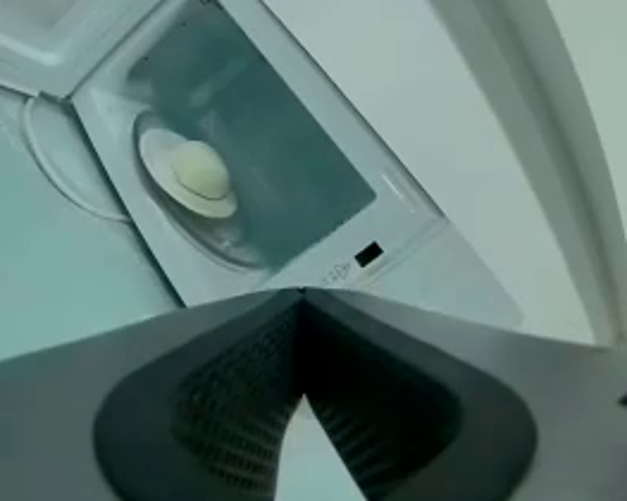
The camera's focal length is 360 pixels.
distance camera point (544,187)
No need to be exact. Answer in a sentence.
Looking through the camera, point (544,187) is about 40 inches away.

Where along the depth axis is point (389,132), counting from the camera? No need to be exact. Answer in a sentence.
Looking through the camera, point (389,132) is about 32 inches away.

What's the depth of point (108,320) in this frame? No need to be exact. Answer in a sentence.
The image puts point (108,320) at a depth of 11 inches.

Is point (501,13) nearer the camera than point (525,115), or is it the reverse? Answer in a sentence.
Comparing how far point (501,13) and point (525,115) are from the camera, the nearer is point (501,13).

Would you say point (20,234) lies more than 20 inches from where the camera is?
no

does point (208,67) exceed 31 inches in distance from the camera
no

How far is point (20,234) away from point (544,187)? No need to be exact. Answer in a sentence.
Taking depth into account, point (20,234) and point (544,187) are 49 inches apart.

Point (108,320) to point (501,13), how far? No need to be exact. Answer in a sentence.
In the real scene, point (108,320) and point (501,13) are separated by 38 inches, point to point.

